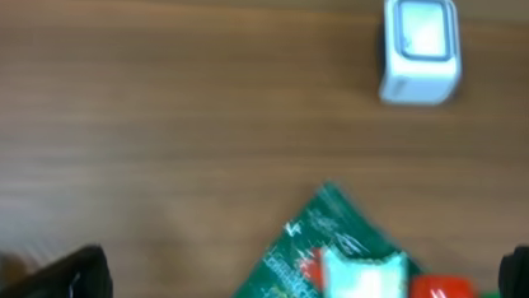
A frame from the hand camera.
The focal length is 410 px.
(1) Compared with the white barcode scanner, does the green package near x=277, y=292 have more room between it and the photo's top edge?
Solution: yes
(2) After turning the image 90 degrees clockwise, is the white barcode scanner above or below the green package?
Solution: below
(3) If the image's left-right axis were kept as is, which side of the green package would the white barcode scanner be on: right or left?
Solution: right
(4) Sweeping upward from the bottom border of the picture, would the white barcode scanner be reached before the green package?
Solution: no
